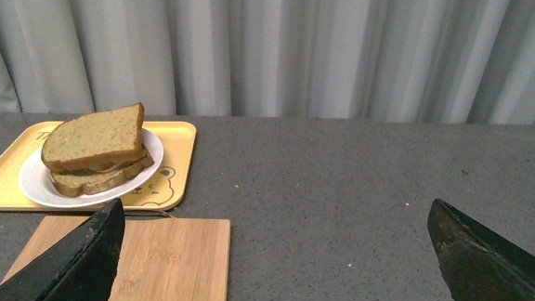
Query: State whether the sandwich appears left or right of the gripper. Format: JSON
Result: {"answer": "left"}
Query: L/R offset to the cutting board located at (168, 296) from the tips (cm)? Format: JSON Count right as positive.
Result: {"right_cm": -7.9}
Query: Tell me the along-axis distance from the gripper's tips to the sandwich. Report lengths in cm. Format: JSON
Result: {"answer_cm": 32.9}
Query: How far ahead of the fingertips, in the direction they point, is the cutting board (cm)? Format: JSON
Result: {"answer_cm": 16.0}
